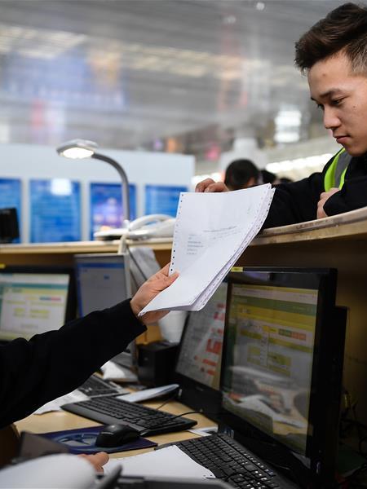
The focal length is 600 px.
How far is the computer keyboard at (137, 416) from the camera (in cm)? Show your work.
Endpoints: (62, 406), (195, 424)
Physical span: about 37.3 cm
Span in pixels = sqrt((195 - 62)^2 + (424 - 406)^2) = 134 px
Depth = focal length * physical span / span in pixels = 600 * 37.3 / 134 = 167.0 cm
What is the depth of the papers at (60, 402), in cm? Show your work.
Endpoints: (33, 414), (84, 394)
Physical span: about 17.6 cm
Span in pixels = sqrt((84 - 33)^2 + (414 - 394)^2) = 55 px
Depth = focal length * physical span / span in pixels = 600 * 17.6 / 55 = 192.0 cm
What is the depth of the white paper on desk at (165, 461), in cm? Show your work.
Endpoints: (103, 467), (212, 472)
Physical span: about 21.8 cm
Span in pixels = sqrt((212 - 103)^2 + (472 - 467)^2) = 109 px
Depth = focal length * physical span / span in pixels = 600 * 21.8 / 109 = 120.0 cm
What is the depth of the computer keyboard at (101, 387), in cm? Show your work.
Endpoints: (78, 390), (122, 387)
Physical span: about 15.1 cm
Span in pixels = sqrt((122 - 78)^2 + (390 - 387)^2) = 44 px
Depth = focal length * physical span / span in pixels = 600 * 15.1 / 44 = 205.9 cm
